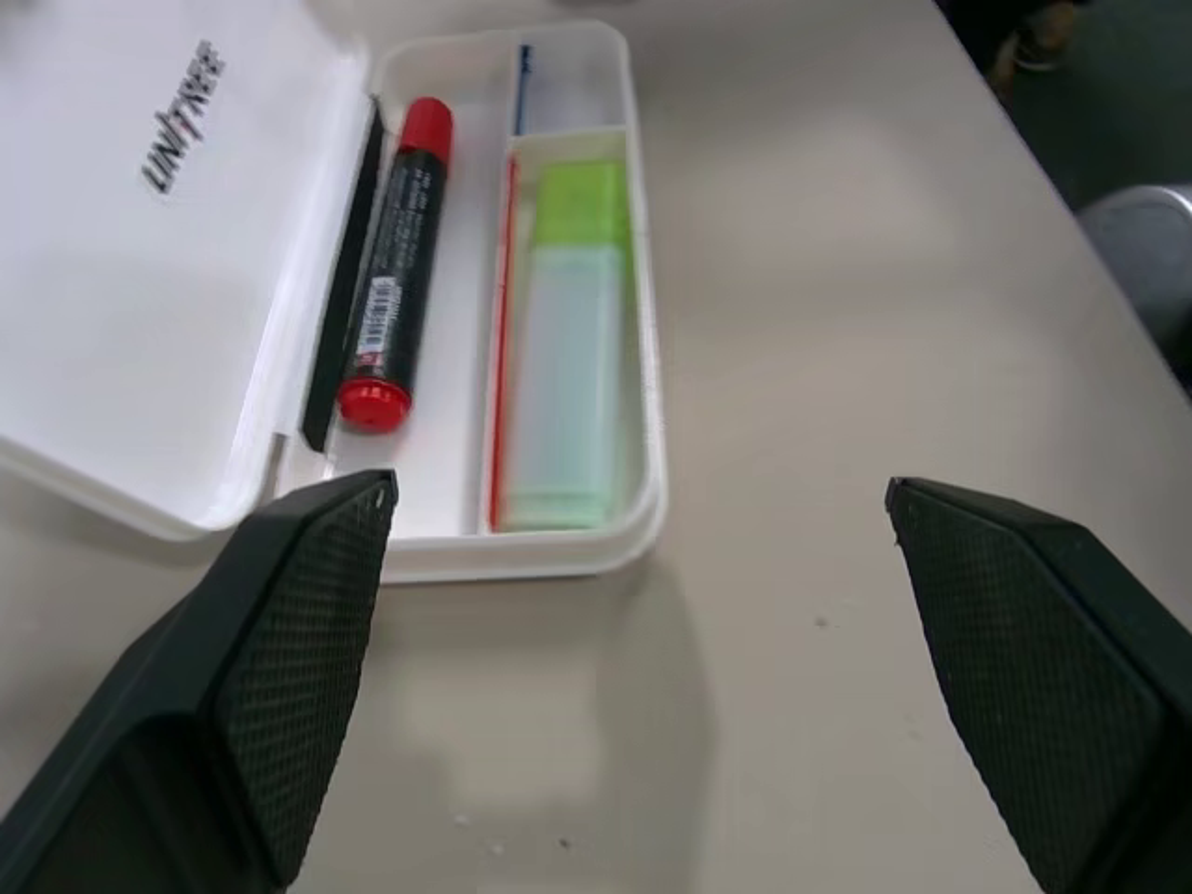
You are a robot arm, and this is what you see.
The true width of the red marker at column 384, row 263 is 1.6 cm.
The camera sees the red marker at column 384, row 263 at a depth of 20.1 cm.
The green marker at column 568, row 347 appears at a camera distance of 18.7 cm.
